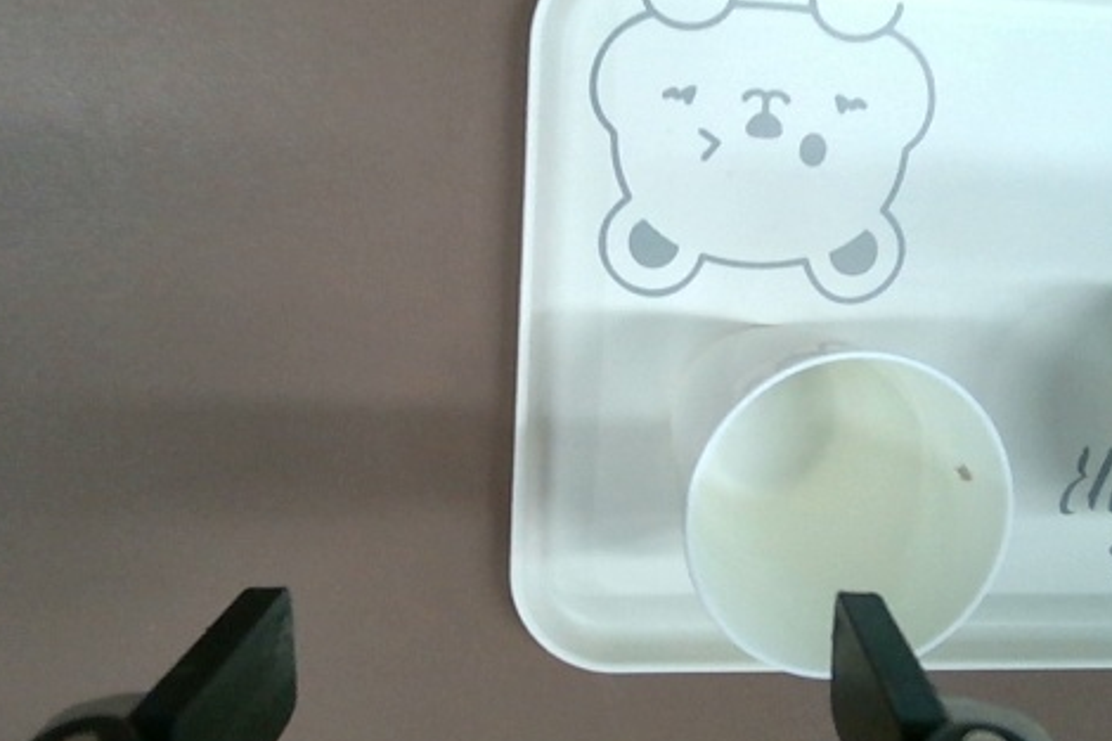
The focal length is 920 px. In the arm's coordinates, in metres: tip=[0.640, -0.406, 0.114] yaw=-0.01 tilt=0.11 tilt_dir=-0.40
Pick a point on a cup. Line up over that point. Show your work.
Cup: pixel (845, 467)
Spot straight below the gripper: (549, 451)
Error right in the image ≈ 0.092 m
Error up in the image ≈ -0.009 m
Image right, in the arm's axes = (cos(yaw), sin(yaw)) = (cos(-0.01), sin(-0.01)) = (1.000, -0.010)
Image up, in the arm's axes = (-sin(yaw), cos(yaw)) = (0.010, 1.000)
Move = error right × image right + error up × image up = 0.092 × (1.000, -0.010) + (-0.009) × (0.010, 1.000) = (0.092, -0.010) m
Target = tip + move = (0.640, -0.406) + (0.092, -0.010) = (0.732, -0.416) m
Length of the move = √(0.092² + (-0.010)²) = 0.093 m
Lined up before the move (within 0.02 m)? 0.093 ≥ 0.02, so no
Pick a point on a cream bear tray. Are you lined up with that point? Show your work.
Cream bear tray: pixel (987, 166)
Spot straight below the gripper: (549, 451)
Error right in the image ≈ 0.136 m
Error up in the image ≈ 0.083 m
Image right, in the arm's axes = (cos(yaw), sin(yaw)) = (cos(-0.01), sin(-0.01)) = (1.000, -0.010)
Image up, in the arm's axes = (-sin(yaw), cos(yaw)) = (0.010, 1.000)
Move = error right × image right + error up × image up = 0.136 × (1.000, -0.010) + 0.083 × (0.010, 1.000) = (0.137, 0.082) m
Target = tip + move = (0.640, -0.406) + (0.137, 0.082) = (0.777, -0.324) m
Length of the move = √(0.137² + 0.082²) = 0.160 m
Lined up (within 0.02 m)? 0.160 ≥ 0.02, so no
